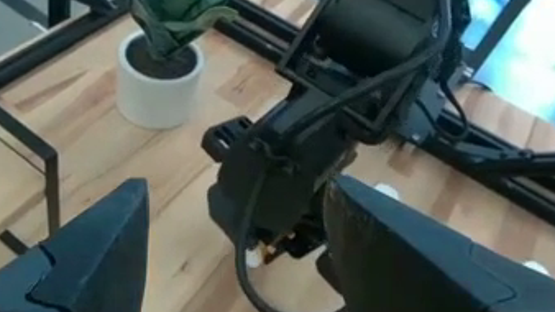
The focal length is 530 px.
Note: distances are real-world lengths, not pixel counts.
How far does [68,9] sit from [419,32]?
1.781ft

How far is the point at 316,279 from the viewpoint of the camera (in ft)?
1.781

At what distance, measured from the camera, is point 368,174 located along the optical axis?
0.651m

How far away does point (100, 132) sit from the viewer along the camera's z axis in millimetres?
576

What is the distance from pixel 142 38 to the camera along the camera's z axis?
1.929 feet

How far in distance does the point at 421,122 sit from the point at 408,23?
0.371 m

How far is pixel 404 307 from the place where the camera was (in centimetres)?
8.0

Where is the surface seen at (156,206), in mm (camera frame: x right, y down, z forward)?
(-125, 51, 540)

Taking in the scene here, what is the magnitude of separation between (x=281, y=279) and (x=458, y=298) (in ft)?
1.559

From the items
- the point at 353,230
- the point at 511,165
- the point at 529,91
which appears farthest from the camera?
the point at 529,91

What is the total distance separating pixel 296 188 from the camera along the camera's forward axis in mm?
341

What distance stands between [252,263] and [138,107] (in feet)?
0.690

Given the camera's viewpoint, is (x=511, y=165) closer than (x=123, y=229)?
No

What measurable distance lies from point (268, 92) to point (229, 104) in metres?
0.061

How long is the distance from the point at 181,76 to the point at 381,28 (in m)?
0.287

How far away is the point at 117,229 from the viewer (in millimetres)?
78

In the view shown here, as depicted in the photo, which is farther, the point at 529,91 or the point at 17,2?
the point at 529,91

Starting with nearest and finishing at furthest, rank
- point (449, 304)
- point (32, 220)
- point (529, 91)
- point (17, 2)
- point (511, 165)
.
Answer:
point (449, 304) < point (32, 220) < point (511, 165) < point (17, 2) < point (529, 91)

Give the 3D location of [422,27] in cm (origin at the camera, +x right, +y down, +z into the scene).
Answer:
(8.6, -7.8, 33.3)

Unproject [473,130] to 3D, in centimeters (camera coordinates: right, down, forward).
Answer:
(24.4, -3.4, 72.4)

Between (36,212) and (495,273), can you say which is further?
(36,212)

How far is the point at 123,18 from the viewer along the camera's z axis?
71.0 centimetres

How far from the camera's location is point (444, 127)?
724 mm
